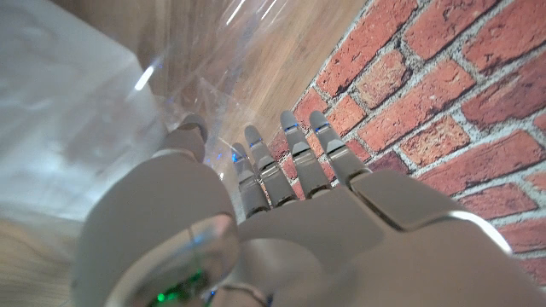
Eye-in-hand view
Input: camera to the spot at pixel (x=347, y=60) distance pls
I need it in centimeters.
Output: 36.9 cm.
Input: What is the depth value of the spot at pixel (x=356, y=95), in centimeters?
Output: 38.5 cm.
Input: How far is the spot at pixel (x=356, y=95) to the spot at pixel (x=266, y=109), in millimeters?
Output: 189 mm.
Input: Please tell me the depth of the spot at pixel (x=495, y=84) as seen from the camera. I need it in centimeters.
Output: 27.4 cm.
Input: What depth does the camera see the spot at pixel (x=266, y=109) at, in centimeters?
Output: 34.6 cm.
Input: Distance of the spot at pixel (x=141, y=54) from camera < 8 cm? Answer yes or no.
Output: No.
